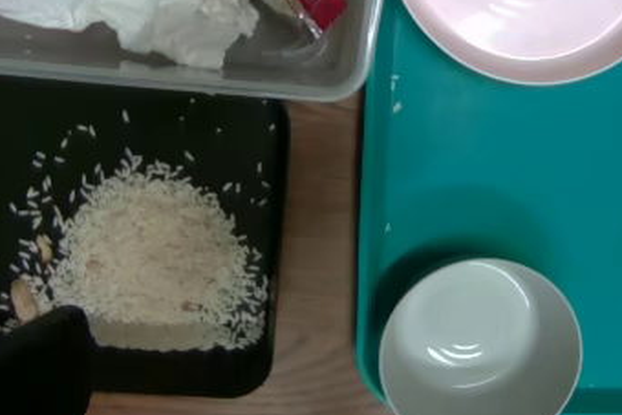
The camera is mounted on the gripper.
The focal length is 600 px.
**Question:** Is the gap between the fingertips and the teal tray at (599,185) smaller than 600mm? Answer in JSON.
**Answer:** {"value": true}

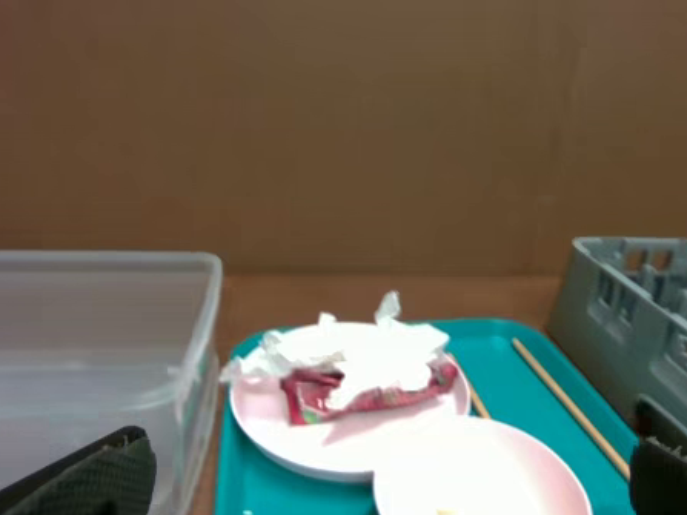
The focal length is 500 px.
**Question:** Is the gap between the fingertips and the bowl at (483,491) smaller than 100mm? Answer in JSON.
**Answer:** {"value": false}

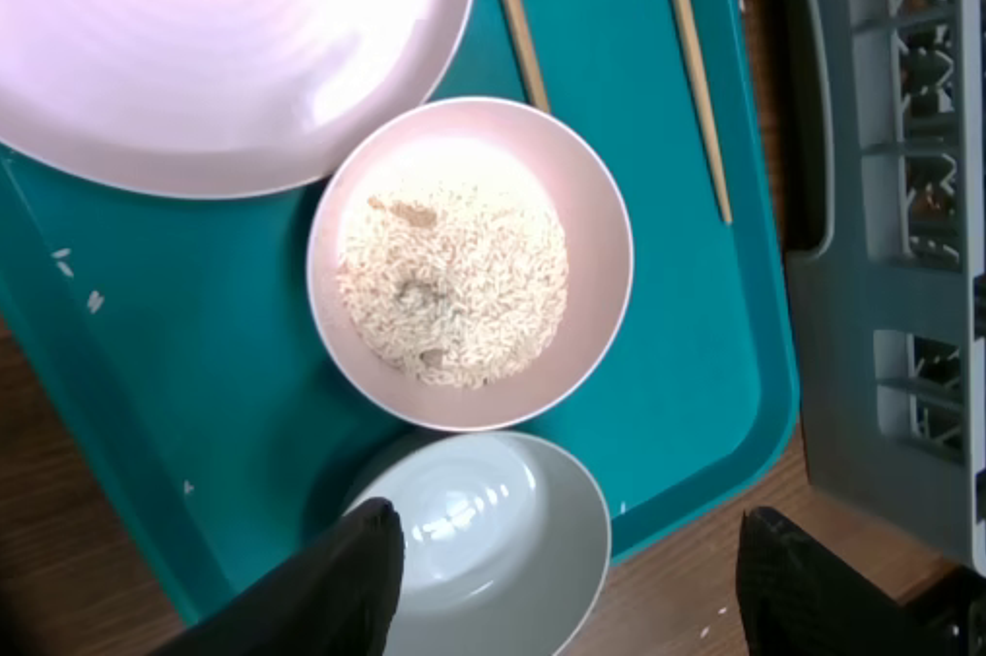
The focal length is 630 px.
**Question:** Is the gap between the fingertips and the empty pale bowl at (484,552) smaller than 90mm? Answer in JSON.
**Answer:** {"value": false}

